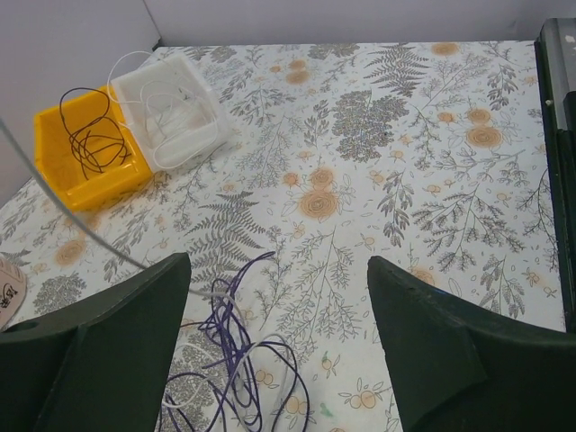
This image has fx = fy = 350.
I want the depth gap: how far behind the point at (229,389) is the point at (113,176), in centimeters? Roughly is fine.
15 cm more distance.
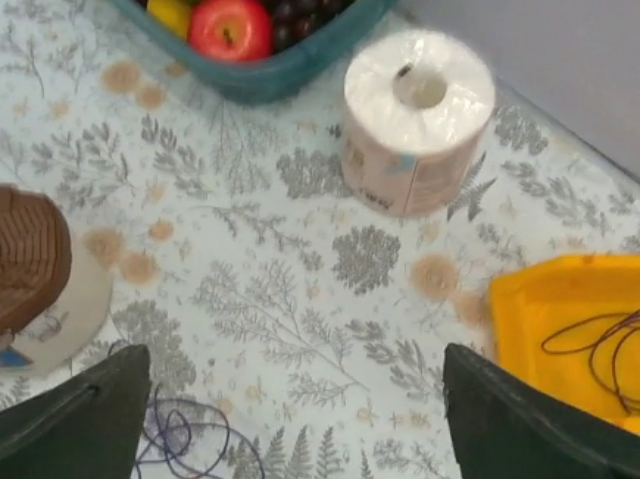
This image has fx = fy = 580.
I want the depth gap: how far behind the point at (136,359) is the point at (598,356), in centimeters? Roughly is fine.
32 cm more distance.
